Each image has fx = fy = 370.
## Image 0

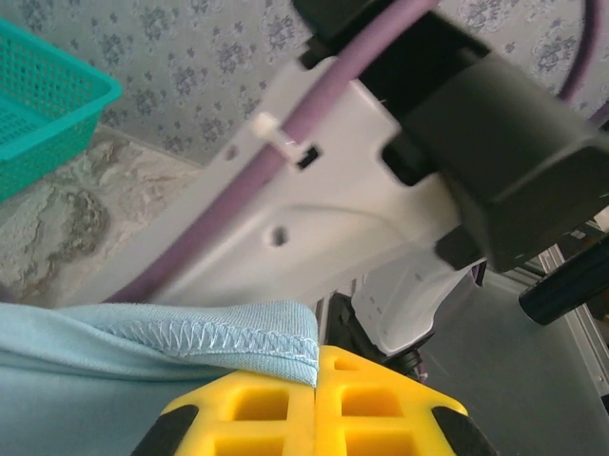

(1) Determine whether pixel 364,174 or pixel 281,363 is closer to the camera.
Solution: pixel 281,363
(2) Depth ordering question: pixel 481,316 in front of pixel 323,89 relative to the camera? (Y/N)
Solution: N
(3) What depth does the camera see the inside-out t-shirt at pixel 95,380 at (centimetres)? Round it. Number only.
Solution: 9
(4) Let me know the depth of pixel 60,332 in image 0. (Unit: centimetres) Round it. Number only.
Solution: 8
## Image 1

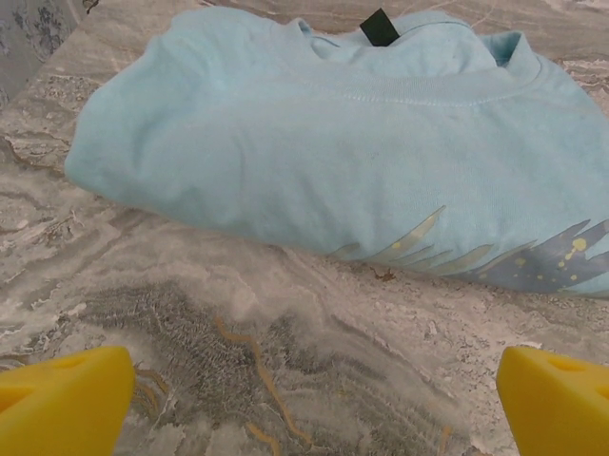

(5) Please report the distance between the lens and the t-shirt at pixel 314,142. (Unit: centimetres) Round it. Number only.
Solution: 17
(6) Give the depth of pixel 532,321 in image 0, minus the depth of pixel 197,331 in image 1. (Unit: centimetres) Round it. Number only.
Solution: 52
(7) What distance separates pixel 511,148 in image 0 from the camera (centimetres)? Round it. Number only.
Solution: 8
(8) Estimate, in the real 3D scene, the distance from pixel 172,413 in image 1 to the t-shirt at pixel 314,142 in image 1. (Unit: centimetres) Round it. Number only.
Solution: 12
